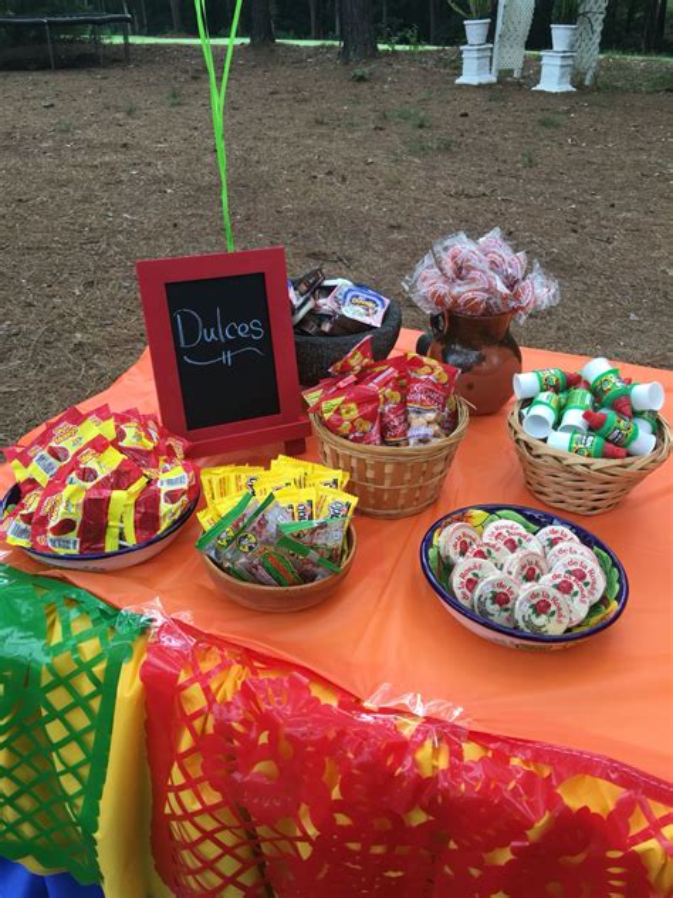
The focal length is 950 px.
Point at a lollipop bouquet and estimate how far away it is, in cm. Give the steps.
Location: (477, 311)
Opposite edges: (474, 240), (484, 414)
Apparent size = √((484 - 474)² + (414 - 240)²) = 174 px
Physical size ≈ 24.6 cm
Depth = focal length × physical size / apparent size = 950 × 24.6 / 174 = 134.3 cm
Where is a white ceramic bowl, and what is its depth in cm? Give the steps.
Location: (509, 631)
Opposite edges: (420, 564), (625, 604)
Apparent size = √((625 - 420)² + (604 - 564)²) = 209 px
Physical size ≈ 21.9 cm
Depth = focal length × physical size / apparent size = 950 × 21.9 / 209 = 99.5 cm
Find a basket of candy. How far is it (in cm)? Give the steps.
Location: (389, 428)
Opposite edges: (361, 343), (416, 513)
Apparent size = √((416 - 361)² + (513 - 343)²) = 179 px
Physical size ≈ 22.0 cm
Depth = focal length × physical size / apparent size = 950 × 22.0 / 179 = 116.8 cm
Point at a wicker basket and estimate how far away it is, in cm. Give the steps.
Location: (392, 469)
Opposite edges: (325, 463), (449, 466)
Apparent size = √((449 - 325)² + (466 - 463)²) = 124 px
Physical size ≈ 15.0 cm
Depth = focal length × physical size / apparent size = 950 × 15.0 / 124 = 114.9 cm
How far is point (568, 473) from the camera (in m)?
1.151
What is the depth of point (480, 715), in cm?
97.0
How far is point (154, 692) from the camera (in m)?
1.036
